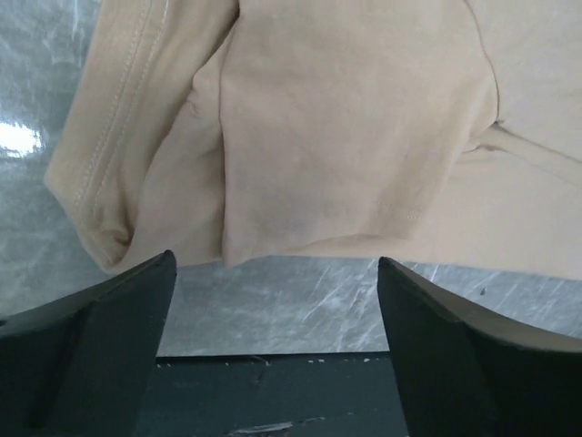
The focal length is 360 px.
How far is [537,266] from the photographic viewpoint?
399 millimetres

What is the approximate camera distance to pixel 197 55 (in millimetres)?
169

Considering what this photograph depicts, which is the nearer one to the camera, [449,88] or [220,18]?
[220,18]

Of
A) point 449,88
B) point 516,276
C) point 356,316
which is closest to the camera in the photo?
point 449,88

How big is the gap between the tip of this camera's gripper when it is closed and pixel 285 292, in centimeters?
10.7

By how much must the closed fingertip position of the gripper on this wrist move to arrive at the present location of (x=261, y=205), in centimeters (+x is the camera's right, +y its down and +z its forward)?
(-1.1, -2.7, 6.6)

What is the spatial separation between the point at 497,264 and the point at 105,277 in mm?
355

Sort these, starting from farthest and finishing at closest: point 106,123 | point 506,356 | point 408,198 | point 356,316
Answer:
point 356,316 → point 408,198 → point 106,123 → point 506,356

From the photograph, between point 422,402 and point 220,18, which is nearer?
point 422,402

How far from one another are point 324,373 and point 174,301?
155mm

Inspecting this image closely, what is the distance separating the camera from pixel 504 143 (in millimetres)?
291

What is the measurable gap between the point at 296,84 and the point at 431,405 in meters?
0.16

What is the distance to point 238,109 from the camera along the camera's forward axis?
18.7 centimetres

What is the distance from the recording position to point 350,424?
1.140ft

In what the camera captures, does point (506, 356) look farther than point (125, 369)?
No

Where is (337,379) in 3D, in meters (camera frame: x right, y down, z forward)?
(0.042, 0.140, 0.313)

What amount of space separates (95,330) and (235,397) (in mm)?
206

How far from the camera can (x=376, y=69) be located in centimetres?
21.3

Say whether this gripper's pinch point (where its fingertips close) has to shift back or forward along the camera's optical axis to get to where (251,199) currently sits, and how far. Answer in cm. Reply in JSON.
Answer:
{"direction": "forward", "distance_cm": 6.2}

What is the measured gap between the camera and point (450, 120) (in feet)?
0.84

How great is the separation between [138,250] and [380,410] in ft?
0.99

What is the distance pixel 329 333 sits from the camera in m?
0.29

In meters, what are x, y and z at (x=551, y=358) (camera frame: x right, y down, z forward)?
(0.037, 0.019, 0.049)

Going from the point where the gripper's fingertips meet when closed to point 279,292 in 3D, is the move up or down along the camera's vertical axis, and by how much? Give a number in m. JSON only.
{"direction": "down", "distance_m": 0.032}

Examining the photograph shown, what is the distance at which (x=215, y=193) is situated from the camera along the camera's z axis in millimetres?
200

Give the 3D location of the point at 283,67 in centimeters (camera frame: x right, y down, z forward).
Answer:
(-0.3, -8.1, 18.8)

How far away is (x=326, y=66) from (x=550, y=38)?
19.6 cm
